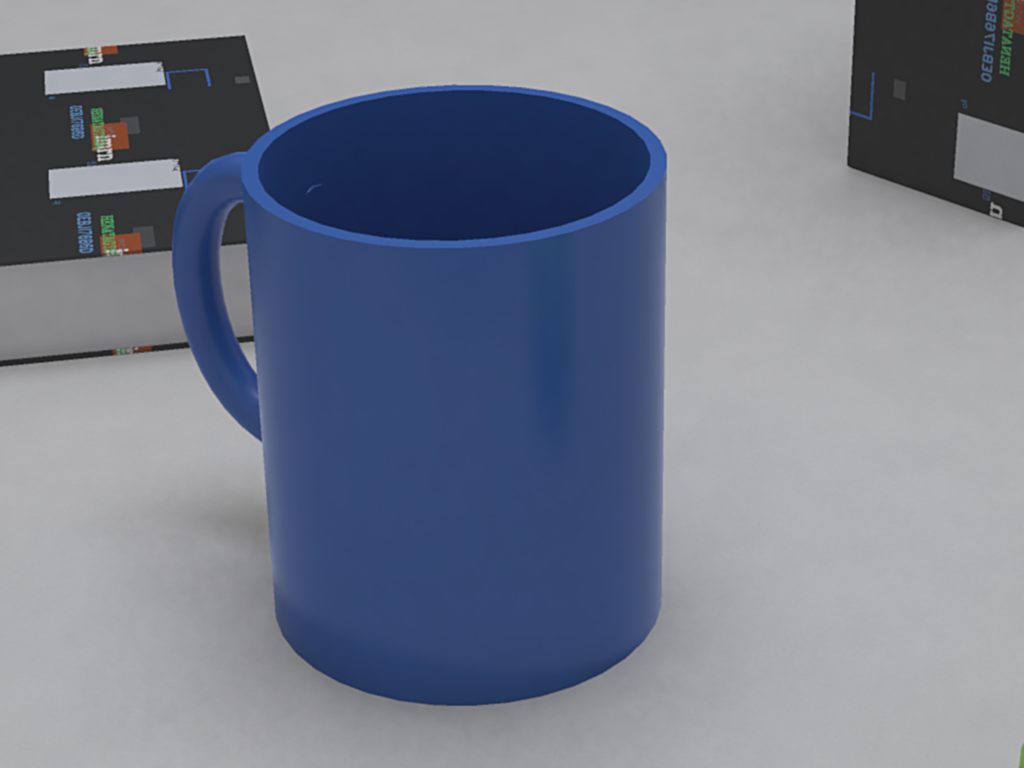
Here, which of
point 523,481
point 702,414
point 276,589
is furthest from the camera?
point 702,414

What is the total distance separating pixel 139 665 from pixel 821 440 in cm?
16.3

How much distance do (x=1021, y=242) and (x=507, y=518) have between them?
24.5 cm

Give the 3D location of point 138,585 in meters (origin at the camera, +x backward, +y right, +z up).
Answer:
(-0.484, -0.075, -0.041)

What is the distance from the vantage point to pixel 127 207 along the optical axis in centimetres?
58.6

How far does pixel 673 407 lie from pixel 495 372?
13.9 cm

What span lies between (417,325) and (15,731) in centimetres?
11.0

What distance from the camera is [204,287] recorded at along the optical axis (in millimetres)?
490

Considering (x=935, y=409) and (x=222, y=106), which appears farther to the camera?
(x=222, y=106)

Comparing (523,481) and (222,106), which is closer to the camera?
(523,481)

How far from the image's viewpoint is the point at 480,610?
0.435m

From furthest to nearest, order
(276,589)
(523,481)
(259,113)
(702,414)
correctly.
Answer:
(259,113) > (702,414) > (276,589) > (523,481)

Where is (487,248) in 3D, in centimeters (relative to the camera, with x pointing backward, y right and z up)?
(-40.2, -0.4, 2.3)

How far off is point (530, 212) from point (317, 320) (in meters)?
0.074

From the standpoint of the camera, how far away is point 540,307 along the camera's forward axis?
1.344 feet

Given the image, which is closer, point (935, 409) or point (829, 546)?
point (829, 546)

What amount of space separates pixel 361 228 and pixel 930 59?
22.0 cm

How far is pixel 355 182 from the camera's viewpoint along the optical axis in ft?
1.538

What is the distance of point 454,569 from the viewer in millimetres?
431

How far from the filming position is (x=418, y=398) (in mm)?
415

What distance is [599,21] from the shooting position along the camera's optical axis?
2.566ft

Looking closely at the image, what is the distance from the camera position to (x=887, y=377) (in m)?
0.557

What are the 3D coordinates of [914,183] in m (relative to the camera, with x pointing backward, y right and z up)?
(-0.652, 0.110, 0.055)
